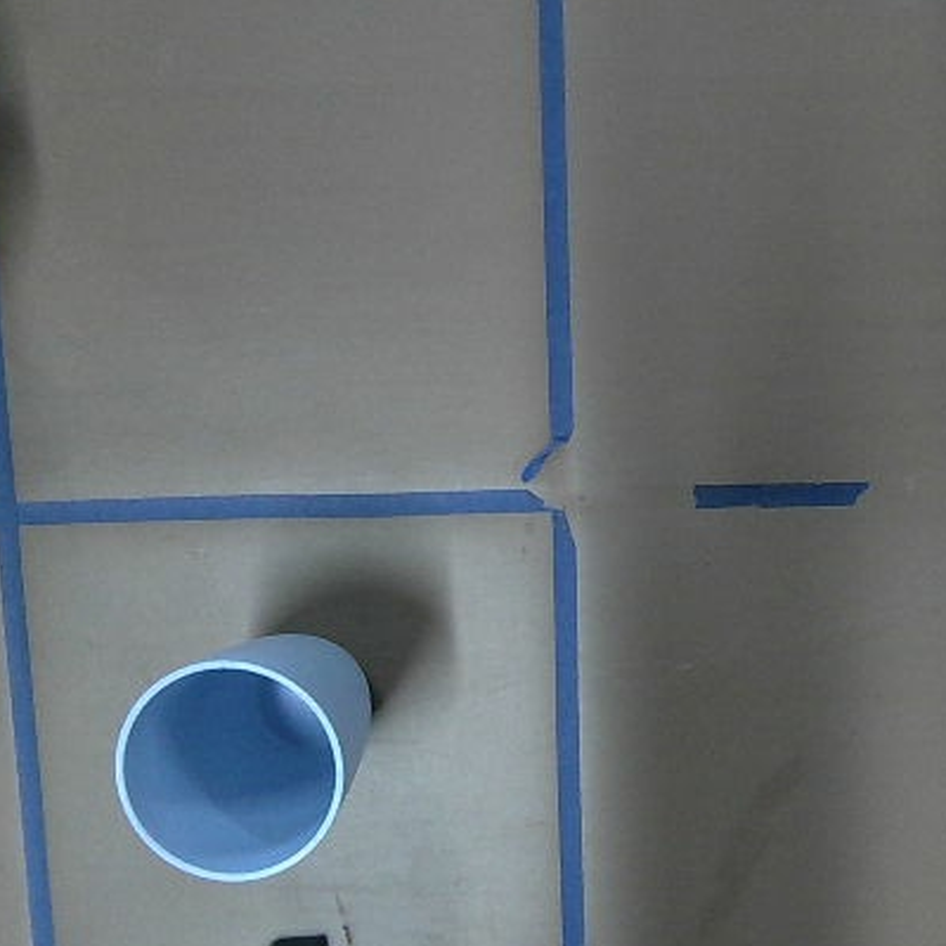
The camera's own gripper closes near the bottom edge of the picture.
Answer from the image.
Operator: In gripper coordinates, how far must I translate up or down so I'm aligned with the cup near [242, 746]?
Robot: 5.7 centimetres down.
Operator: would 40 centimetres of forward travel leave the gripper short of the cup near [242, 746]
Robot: No.
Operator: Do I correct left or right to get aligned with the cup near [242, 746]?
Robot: Left.
